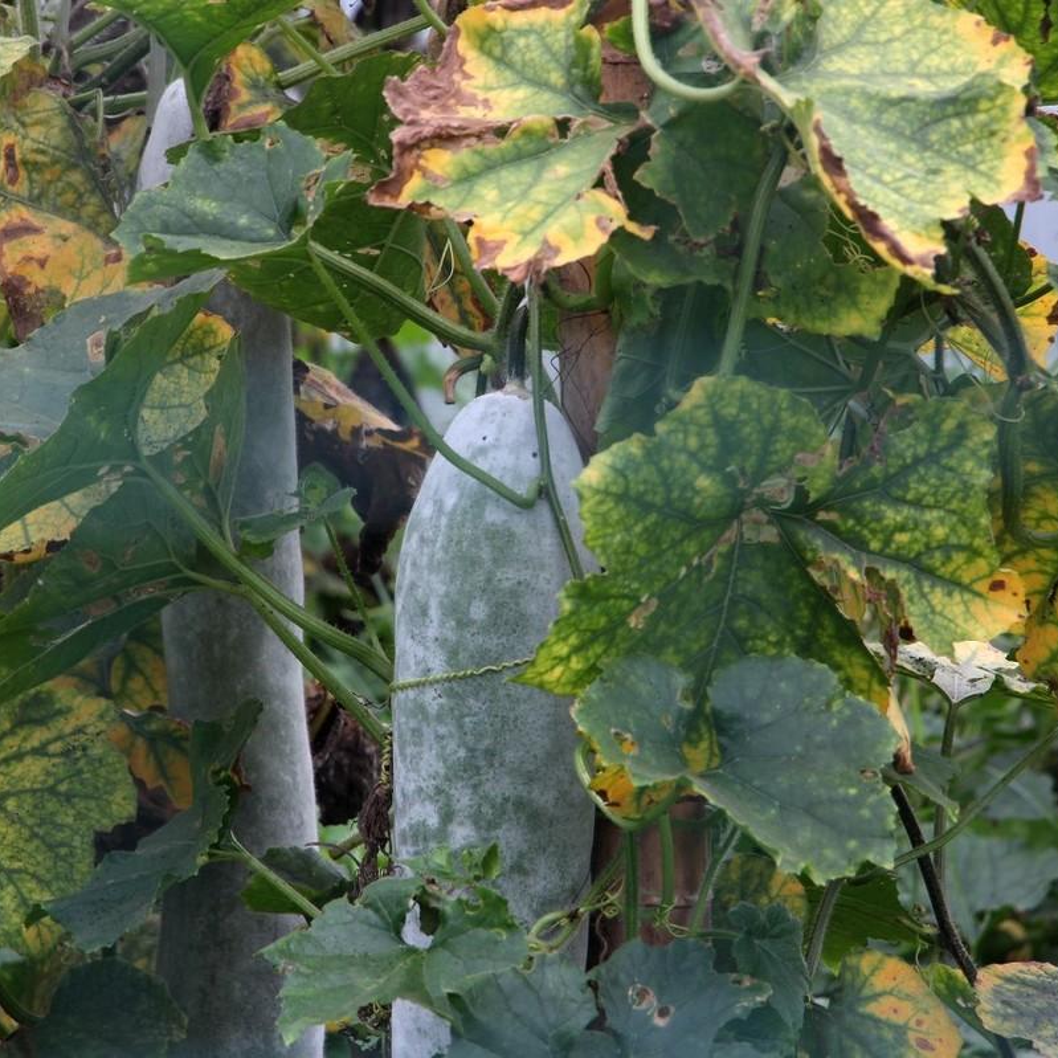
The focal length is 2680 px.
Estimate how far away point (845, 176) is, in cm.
184.0
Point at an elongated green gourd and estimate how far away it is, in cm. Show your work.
Position in the image: (487, 721)
Endpoints: (440, 1049), (493, 396)
Span in the image = sqrt((493 - 440)**2 + (1049 - 396)**2) = 655 px
Real span ~ 52.9 cm
Distance = focal length * real span / span in the image = 2680 * 52.9 / 655 = 216.4 cm
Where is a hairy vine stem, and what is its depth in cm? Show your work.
Position in the image: (543, 434)
Endpoints: (530, 278), (575, 577)
Span in the image = sqrt((575 - 530)**2 + (577 - 278)**2) = 302 px
Real span ~ 24.6 cm
Distance = focal length * real span / span in the image = 2680 * 24.6 / 302 = 218.3 cm
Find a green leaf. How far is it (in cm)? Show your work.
Position in the image: (780, 540)
Endpoints: (570, 583), (989, 517)
Span in the image = sqrt((989 - 570)**2 + (583 - 517)**2) = 424 px
Real span ~ 32.3 cm
Distance = focal length * real span / span in the image = 2680 * 32.3 / 424 = 204.2 cm
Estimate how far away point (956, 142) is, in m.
1.909
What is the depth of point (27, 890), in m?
2.488
